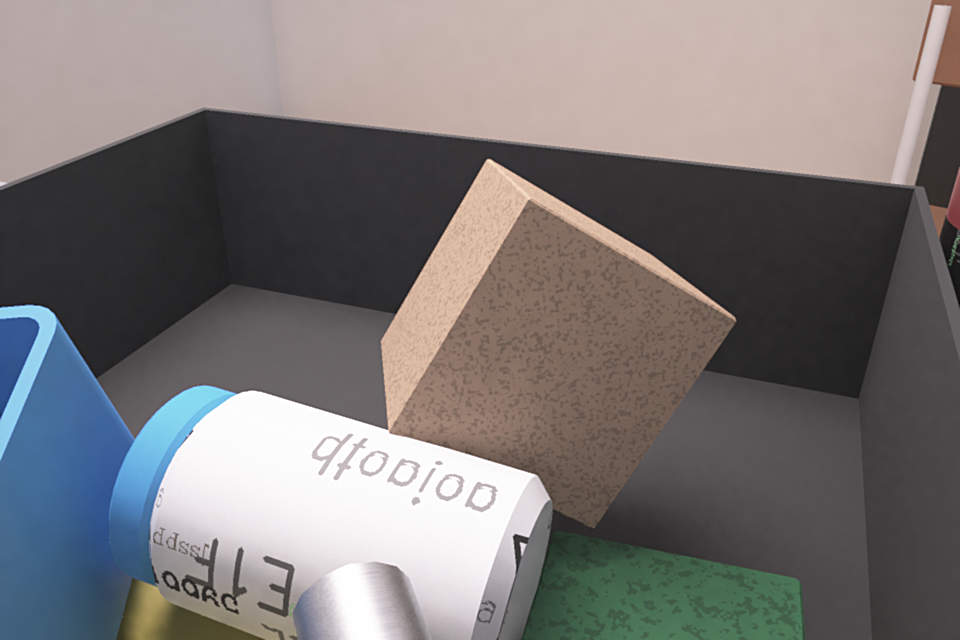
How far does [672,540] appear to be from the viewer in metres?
0.352

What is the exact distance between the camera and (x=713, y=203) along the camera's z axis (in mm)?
425

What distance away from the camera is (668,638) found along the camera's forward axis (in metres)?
0.268

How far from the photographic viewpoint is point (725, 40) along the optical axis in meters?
2.553

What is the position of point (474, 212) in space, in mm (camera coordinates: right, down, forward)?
(-2, -39, 306)

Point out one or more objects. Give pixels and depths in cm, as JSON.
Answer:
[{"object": "jar", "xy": [320, 509], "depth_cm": 23.9}]

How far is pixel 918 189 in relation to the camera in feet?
1.275

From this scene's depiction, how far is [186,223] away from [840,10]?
2.322m

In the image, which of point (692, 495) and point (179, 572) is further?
point (692, 495)

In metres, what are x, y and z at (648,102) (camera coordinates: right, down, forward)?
(0.557, -0.719, 2.776)

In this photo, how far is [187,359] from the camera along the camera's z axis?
477mm

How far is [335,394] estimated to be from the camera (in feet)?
1.465

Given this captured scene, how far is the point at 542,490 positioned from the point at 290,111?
377.6cm

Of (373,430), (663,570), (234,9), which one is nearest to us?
(373,430)

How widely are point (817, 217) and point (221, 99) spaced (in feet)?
11.414

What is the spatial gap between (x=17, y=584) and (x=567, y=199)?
315 mm

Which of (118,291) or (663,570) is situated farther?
(118,291)

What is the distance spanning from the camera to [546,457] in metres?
0.279
